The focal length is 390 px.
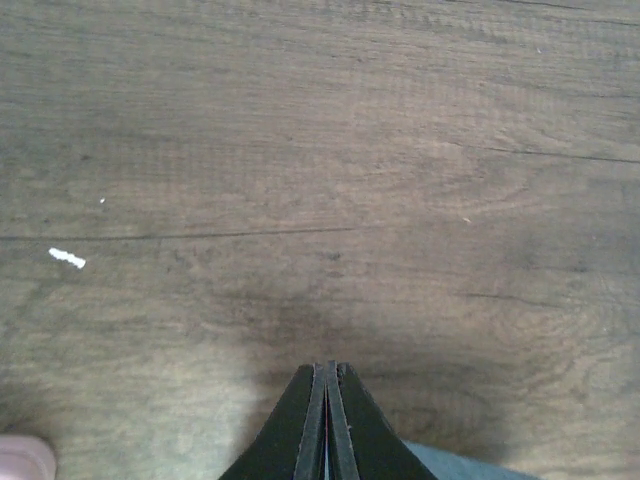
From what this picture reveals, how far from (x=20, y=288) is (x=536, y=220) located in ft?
0.908

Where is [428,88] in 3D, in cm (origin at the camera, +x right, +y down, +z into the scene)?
(6.1, -9.0, 22.7)

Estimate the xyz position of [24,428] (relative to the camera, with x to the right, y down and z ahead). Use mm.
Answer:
(-126, 78, 163)

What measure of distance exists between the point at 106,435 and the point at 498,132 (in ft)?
0.865

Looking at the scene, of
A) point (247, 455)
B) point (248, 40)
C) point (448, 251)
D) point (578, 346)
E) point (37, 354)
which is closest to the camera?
point (247, 455)

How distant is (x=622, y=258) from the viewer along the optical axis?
0.868 ft

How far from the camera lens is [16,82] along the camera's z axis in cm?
16.8

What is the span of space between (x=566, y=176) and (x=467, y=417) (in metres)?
0.165

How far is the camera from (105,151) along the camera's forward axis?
177 millimetres

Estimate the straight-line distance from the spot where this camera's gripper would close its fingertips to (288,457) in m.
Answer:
0.041

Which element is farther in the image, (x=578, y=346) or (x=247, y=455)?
(x=578, y=346)

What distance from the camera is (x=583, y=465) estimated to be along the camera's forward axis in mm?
247

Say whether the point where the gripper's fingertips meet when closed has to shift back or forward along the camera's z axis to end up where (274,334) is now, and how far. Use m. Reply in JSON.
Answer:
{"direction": "forward", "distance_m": 0.100}

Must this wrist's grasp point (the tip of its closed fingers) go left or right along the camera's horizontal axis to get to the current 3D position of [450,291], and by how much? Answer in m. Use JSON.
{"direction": "right", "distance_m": 0.072}

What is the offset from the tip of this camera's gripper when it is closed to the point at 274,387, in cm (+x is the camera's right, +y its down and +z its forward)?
(-2.5, 3.7, 9.8)

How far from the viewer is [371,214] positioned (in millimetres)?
213

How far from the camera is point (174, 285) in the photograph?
0.182 meters

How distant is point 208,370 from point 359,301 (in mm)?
83

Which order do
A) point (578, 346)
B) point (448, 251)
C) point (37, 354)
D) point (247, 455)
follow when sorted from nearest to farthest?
point (247, 455) < point (37, 354) < point (448, 251) < point (578, 346)

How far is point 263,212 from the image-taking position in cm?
19.6

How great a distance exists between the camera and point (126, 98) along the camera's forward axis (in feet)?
0.591

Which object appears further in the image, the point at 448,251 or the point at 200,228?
the point at 448,251

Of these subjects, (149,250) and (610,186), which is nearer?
(149,250)

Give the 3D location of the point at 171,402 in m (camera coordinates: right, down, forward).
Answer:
(-0.070, 0.073, 0.180)

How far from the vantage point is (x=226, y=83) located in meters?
0.194

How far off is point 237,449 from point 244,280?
0.081 m

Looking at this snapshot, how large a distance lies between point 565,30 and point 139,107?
271 mm
